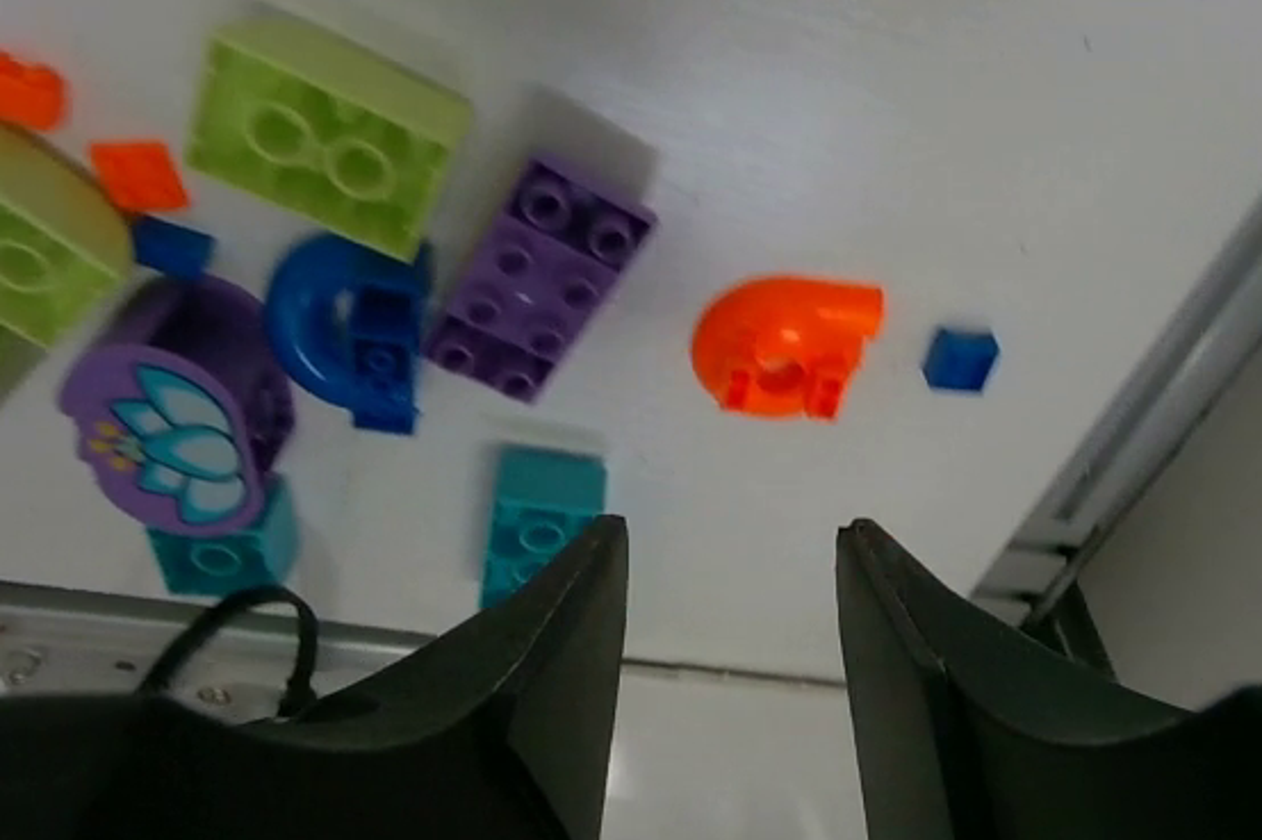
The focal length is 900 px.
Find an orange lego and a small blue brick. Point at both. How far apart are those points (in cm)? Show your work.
Orange lego: pixel (782, 338), depth ≈ 23.3 cm
Small blue brick: pixel (960, 365), depth ≈ 24.5 cm
Gap across the image ≈ 5.0 cm
Depth gap = 24.5 - 23.3 = 1.2 cm
Distance = √(gap across the image² + depth gap²) = √(5.0² + 1.2²) = 5.1 cm
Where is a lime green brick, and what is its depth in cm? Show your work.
Pixel: (310, 121)
Edge pixels: (287, 205), (359, 47)
Size in the image = √((359 - 287)² + (205 - 47)²) = 174 px
True size ≈ 3.6 cm
Depth = focal length · true size / size in the image = 900 · 3.6 / 174 = 18.6 cm
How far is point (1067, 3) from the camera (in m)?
0.19
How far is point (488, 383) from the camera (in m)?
0.22
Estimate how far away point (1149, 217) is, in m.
0.23
